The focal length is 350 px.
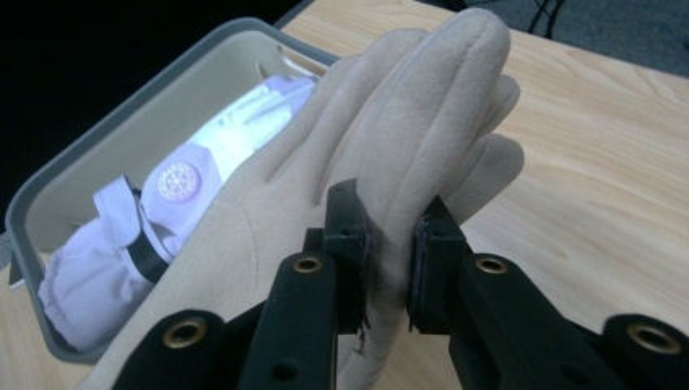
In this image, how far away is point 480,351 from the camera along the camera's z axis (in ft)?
0.224

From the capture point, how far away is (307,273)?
0.228ft

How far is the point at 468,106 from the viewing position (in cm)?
8.2

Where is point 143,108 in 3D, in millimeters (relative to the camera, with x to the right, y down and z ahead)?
(-185, -80, 324)

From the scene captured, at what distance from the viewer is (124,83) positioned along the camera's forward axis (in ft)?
2.963

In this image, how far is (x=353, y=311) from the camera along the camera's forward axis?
0.083m

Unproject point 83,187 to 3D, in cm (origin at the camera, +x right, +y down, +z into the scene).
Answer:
(-23.5, -0.6, 31.7)

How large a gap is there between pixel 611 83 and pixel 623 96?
0.017m

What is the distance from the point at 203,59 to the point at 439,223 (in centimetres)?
33.3

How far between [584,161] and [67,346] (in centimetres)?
37.7

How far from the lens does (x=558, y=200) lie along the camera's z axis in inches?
10.39

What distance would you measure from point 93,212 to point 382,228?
0.342 meters

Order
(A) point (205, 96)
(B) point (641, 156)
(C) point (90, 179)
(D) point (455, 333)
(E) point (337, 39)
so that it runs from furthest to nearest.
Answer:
(E) point (337, 39) → (A) point (205, 96) → (C) point (90, 179) → (B) point (641, 156) → (D) point (455, 333)

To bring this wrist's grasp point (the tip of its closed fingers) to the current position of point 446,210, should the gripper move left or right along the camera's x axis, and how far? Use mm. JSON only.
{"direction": "right", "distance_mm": 17}

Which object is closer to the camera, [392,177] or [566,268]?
[392,177]

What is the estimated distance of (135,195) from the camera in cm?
26.4

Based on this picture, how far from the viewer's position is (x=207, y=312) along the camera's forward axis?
2.49 inches

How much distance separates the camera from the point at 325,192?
0.378 ft

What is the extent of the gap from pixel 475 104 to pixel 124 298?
233 millimetres

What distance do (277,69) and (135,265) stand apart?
0.226 m

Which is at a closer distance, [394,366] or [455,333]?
[455,333]

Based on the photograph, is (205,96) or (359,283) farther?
(205,96)

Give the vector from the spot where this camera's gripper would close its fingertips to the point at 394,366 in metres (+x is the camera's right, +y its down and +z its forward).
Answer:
(0.025, 0.109, 0.124)

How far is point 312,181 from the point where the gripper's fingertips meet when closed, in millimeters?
22

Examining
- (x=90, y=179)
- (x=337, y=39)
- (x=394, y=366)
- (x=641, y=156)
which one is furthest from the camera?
(x=337, y=39)

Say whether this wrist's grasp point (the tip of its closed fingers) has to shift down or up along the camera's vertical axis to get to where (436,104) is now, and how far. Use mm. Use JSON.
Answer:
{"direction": "up", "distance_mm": 28}

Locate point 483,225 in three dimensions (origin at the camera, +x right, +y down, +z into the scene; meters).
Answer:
(0.106, 0.023, 0.269)
